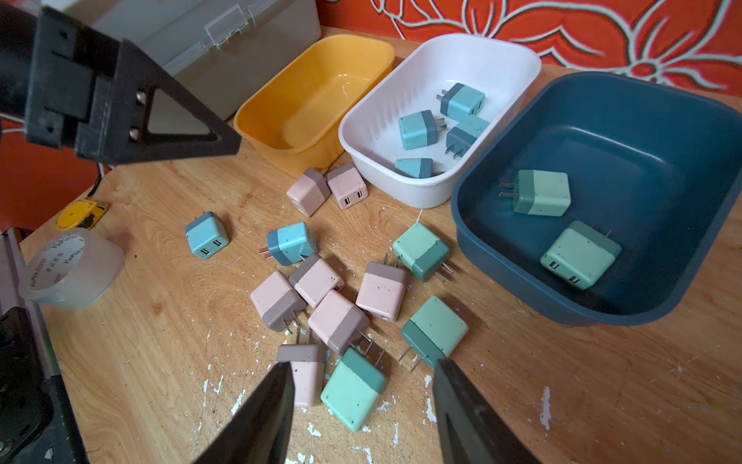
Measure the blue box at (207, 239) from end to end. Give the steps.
Physical size ≈ 4.9 cm
Opposite edges: (195, 220), (216, 251)
Apparent size = √((216 - 195)² + (251 - 220)²) = 37 px
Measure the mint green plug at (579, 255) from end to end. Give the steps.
Physical size ≈ 5.0 cm
Opposite edges: (562, 278), (599, 232)
Apparent size = √((599 - 562)² + (278 - 232)²) = 59 px
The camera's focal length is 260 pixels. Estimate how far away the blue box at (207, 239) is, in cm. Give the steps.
Distance = focal length × physical size / apparent size = 260 × 4.9 / 37 = 34.4 cm
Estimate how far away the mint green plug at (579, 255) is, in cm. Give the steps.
Distance = focal length × physical size / apparent size = 260 × 5.0 / 59 = 22.0 cm
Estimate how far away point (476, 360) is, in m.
0.231
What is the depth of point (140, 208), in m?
0.431
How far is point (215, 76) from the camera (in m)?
0.447
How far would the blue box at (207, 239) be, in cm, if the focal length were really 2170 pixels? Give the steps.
Distance = focal length × physical size / apparent size = 2170 × 4.9 / 37 = 287.4 cm
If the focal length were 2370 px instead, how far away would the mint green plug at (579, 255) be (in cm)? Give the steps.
Distance = focal length × physical size / apparent size = 2370 × 5.0 / 59 = 200.8 cm
